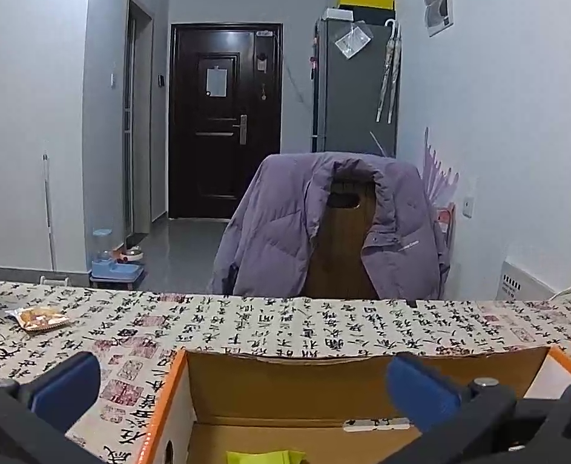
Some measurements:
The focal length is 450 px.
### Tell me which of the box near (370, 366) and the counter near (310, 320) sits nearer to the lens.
the box

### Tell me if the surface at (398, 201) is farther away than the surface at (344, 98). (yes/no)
no

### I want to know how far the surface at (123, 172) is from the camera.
328.3 cm

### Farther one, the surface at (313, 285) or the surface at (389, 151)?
the surface at (389, 151)

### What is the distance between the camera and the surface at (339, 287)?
118.9 cm

